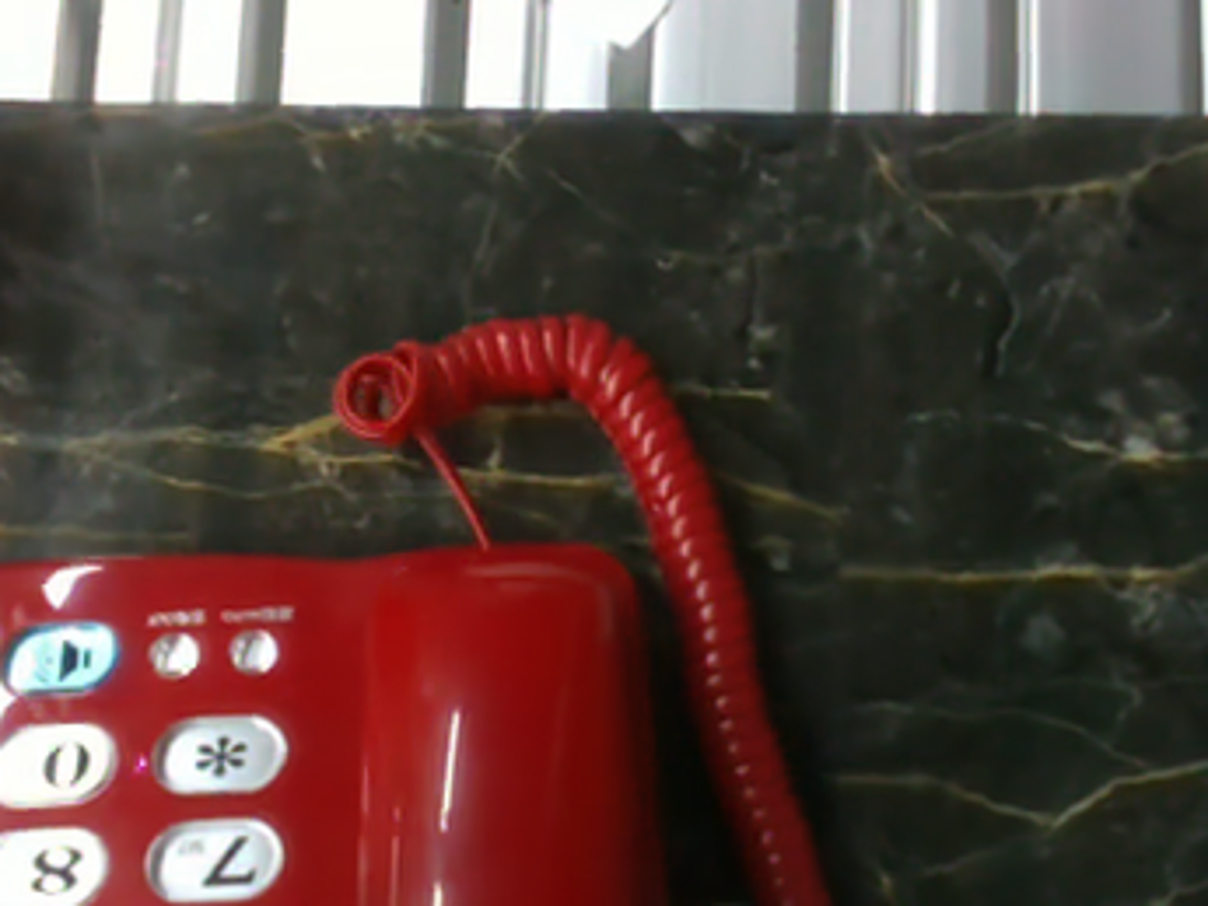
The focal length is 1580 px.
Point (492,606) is 5.2 cm above the table.
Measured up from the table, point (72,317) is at 0.0 cm.
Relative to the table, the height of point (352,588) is 2.5 cm.
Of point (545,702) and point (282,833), point (545,702) is higher.
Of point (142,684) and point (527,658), point (142,684) is lower.
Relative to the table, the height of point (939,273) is 0.0 cm.
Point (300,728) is 3.1 cm above the table.
